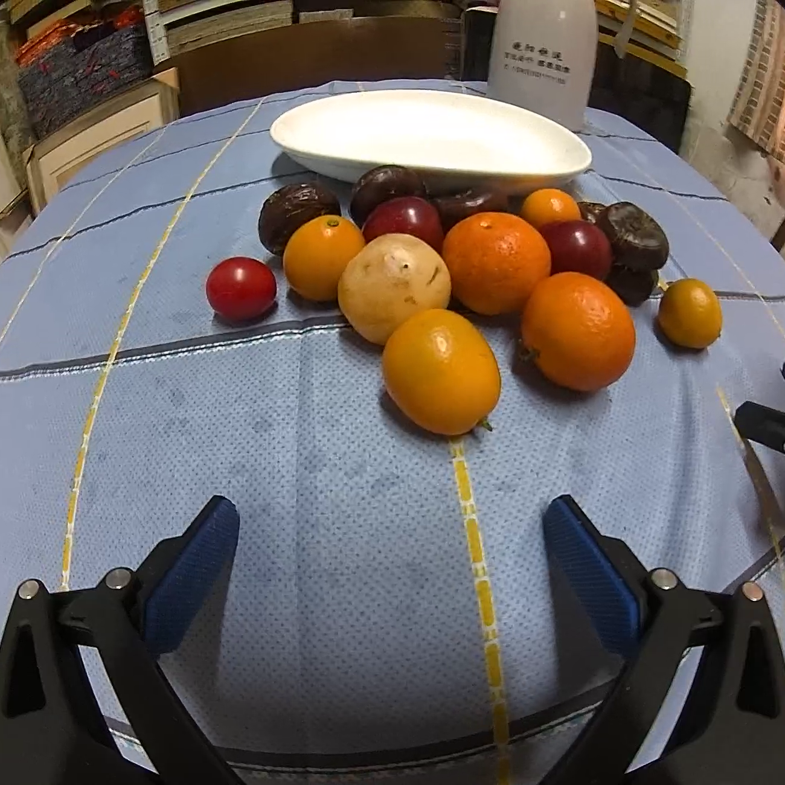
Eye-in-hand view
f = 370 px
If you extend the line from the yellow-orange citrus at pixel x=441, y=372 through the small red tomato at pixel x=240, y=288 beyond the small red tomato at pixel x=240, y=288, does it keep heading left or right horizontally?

Left

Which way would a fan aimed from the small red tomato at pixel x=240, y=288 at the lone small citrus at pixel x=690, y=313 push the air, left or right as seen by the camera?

Right

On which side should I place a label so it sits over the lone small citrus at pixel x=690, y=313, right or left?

Right

